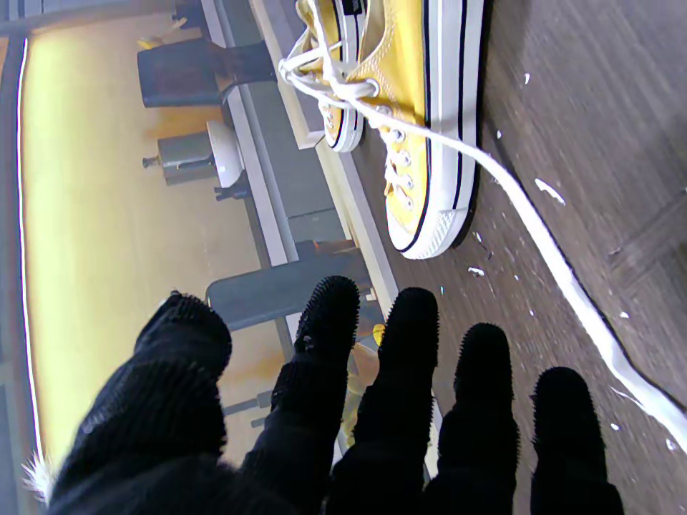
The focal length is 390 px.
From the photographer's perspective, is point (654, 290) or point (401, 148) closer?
point (654, 290)

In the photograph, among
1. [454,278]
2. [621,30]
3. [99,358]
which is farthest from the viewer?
[99,358]

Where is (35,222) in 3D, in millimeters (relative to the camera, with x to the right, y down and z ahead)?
(-470, -52, 627)

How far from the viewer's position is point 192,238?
2.053 ft

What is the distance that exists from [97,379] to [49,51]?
0.604 meters

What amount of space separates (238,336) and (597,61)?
53.1 cm

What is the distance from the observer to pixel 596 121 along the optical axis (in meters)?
0.149

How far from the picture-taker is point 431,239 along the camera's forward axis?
291 mm

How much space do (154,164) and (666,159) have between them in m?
0.696

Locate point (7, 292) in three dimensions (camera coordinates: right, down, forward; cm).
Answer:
(-48.9, 5.1, 59.5)

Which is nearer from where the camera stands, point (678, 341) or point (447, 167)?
point (678, 341)

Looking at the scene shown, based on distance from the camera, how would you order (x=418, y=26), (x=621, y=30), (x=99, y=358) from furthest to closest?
(x=99, y=358) → (x=418, y=26) → (x=621, y=30)

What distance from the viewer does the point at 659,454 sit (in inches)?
6.13

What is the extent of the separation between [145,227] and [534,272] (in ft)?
1.932

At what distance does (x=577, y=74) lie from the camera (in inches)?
6.05

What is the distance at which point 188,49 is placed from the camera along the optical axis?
76.8 centimetres

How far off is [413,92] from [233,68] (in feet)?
2.083

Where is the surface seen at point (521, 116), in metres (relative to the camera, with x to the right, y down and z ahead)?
(0.090, -0.071, 0.195)

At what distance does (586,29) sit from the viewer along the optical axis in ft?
0.475

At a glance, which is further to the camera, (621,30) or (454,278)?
(454,278)

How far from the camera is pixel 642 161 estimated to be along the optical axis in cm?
13.3

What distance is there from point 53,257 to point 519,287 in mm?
663

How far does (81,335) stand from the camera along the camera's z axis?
1.892 ft
